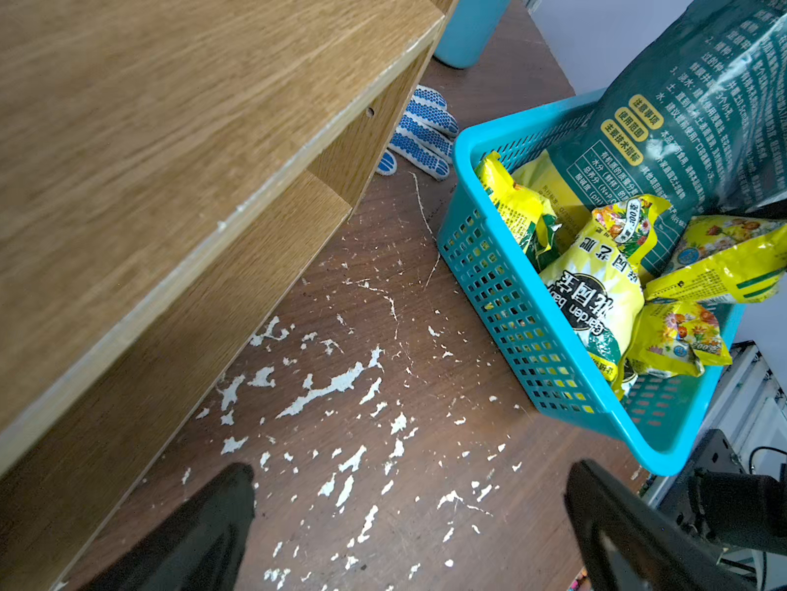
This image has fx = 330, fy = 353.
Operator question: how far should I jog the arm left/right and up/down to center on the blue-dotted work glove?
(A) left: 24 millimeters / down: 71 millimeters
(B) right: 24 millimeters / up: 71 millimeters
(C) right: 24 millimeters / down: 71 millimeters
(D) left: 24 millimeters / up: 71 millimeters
(B) right: 24 millimeters / up: 71 millimeters
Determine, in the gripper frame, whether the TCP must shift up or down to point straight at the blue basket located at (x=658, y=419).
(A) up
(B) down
(B) down
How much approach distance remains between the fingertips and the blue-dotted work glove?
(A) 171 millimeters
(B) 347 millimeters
(B) 347 millimeters
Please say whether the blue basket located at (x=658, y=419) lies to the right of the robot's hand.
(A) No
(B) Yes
(B) Yes
